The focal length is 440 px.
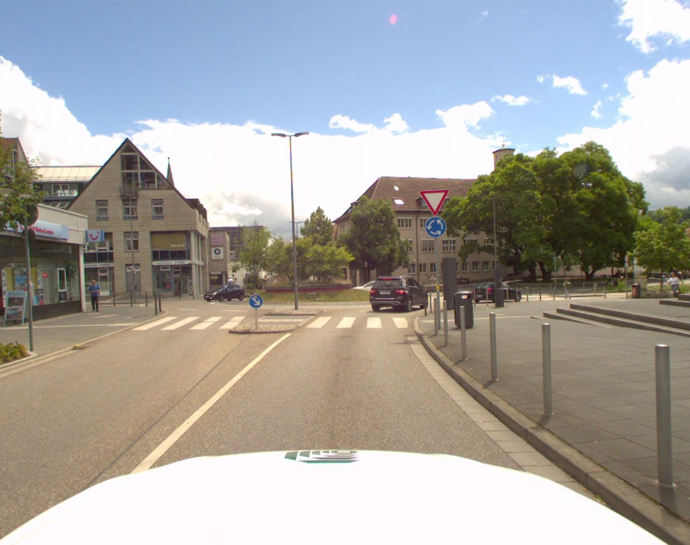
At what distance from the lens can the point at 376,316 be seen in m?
19.1

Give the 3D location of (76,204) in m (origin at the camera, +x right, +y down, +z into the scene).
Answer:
(-27.90, -6.89, 44.27)

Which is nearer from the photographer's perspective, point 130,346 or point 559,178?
point 130,346

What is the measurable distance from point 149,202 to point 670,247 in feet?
150

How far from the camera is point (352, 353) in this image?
31.2 ft

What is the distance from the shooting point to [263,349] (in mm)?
9802

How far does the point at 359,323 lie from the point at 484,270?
2406 inches

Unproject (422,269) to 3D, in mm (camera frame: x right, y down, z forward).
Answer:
(11576, -403, 69472)

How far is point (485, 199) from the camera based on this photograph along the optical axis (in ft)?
173

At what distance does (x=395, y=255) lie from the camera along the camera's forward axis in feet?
183

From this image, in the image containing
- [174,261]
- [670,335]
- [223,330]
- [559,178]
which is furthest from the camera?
[559,178]

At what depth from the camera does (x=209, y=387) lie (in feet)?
21.6

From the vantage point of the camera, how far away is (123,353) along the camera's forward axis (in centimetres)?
993

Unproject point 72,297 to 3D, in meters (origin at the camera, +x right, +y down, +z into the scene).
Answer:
(-13.98, 1.28, 21.78)

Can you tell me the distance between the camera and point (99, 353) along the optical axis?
32.9ft

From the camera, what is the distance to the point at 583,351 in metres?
8.00

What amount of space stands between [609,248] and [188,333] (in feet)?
168

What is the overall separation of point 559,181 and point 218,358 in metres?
51.4

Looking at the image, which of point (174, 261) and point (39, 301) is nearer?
point (39, 301)

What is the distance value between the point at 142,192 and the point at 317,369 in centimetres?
4442

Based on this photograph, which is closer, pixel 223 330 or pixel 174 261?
pixel 223 330

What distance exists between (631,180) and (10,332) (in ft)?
216

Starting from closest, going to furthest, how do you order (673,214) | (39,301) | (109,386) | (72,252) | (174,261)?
(109,386)
(39,301)
(72,252)
(673,214)
(174,261)
